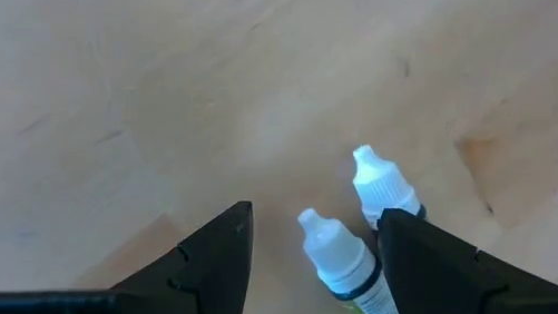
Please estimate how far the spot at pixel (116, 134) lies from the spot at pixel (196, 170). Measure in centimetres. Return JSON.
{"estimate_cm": 2.7}
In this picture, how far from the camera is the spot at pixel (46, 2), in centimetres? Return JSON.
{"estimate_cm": 10.6}
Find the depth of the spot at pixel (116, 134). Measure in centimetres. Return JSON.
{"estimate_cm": 11.1}
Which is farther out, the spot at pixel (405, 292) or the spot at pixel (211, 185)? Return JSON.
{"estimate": "spot at pixel (211, 185)"}
